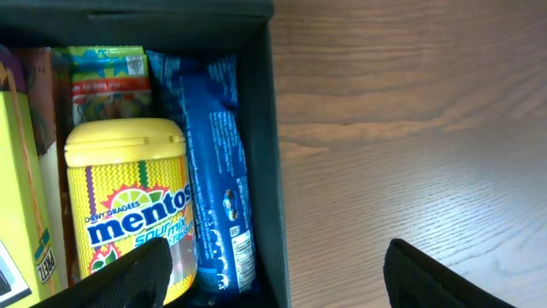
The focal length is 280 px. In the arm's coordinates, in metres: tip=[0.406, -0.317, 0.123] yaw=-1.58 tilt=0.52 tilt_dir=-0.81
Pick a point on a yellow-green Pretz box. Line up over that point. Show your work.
Yellow-green Pretz box: pixel (29, 275)
Where the gripper would land: (221, 194)
Offset right in the picture ≈ -0.083 m
Offset up in the picture ≈ -0.016 m
Picture right, in the arm's axes = (cos(yaw), sin(yaw)) = (cos(-1.58), sin(-1.58)) = (-0.009, -1.000)
Picture up, in the arm's axes = (-sin(yaw), cos(yaw)) = (1.000, -0.009)
Move = offset right × picture right + offset up × picture up = -0.083 × (-0.009, -1.000) + (-0.016) × (1.000, -0.009) = (-0.015, 0.083) m
New position = tip + move = (0.406, -0.317) + (-0.015, 0.083) = (0.391, -0.234) m
Length of the move = √((-0.015)² + 0.083²) = 0.084 m
Lined up before moving (within 0.02 m)? 0.084 ≥ 0.02, so no
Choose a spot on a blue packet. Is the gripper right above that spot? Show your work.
Blue packet: pixel (194, 80)
Where the gripper would land: (221, 194)
Offset right in the picture ≈ -0.015 m
Offset up in the picture ≈ 0.070 m
Picture right, in the arm's axes = (cos(yaw), sin(yaw)) = (cos(-1.58), sin(-1.58)) = (-0.009, -1.000)
Picture up, in the arm's axes = (-sin(yaw), cos(yaw)) = (1.000, -0.009)
Move = offset right × picture right + offset up × picture up = -0.015 × (-0.009, -1.000) + 0.070 × (1.000, -0.009) = (0.070, 0.014) m
New position = tip + move = (0.406, -0.317) + (0.070, 0.014) = (0.476, -0.303) m
Length of the move = √(0.070² + 0.014²) = 0.071 m
Lined up (within 0.02 m)? 0.071 ≥ 0.02, so no
